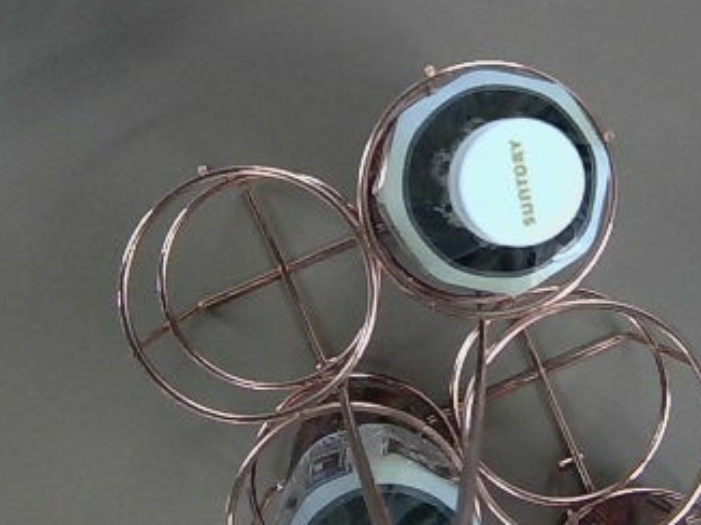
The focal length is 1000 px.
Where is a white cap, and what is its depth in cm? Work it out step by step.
Position in the image: (514, 171)
Endpoints: (448, 181), (583, 181)
Apparent size = 583 - 448 = 135 px
Physical size ≈ 3.6 cm
Depth = focal length * physical size / apparent size = 1000 * 3.6 / 135 = 26.7 cm
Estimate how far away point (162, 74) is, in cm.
44.4
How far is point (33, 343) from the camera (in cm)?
44.8
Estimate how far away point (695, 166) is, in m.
0.446
